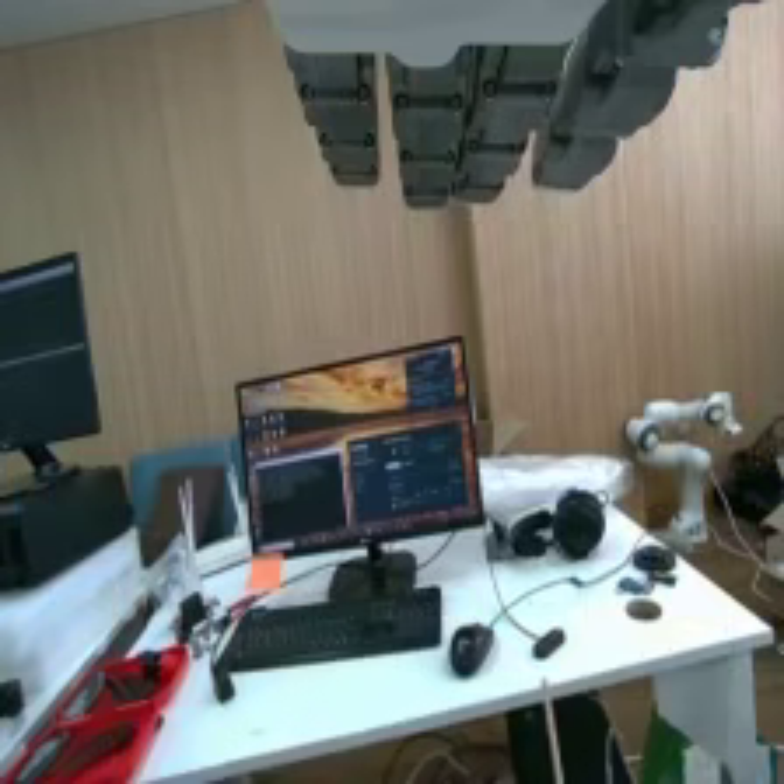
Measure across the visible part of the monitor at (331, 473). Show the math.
Physical span ~ 51.1 cm
Endpoints: (249, 482), (475, 460)
Span in pixels = sqrt((475 - 249)**2 + (482 - 460)**2) = 227 px
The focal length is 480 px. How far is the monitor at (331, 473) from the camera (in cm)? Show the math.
Distance from the camera = focal length * physical span / span in pixels = 480 * 51.1 / 227 = 108.1 cm
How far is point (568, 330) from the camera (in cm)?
248.5
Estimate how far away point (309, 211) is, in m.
2.541
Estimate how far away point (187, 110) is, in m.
2.493
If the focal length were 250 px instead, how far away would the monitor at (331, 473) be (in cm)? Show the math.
Distance from the camera = focal length * physical span / span in pixels = 250 * 51.1 / 227 = 56.3 cm
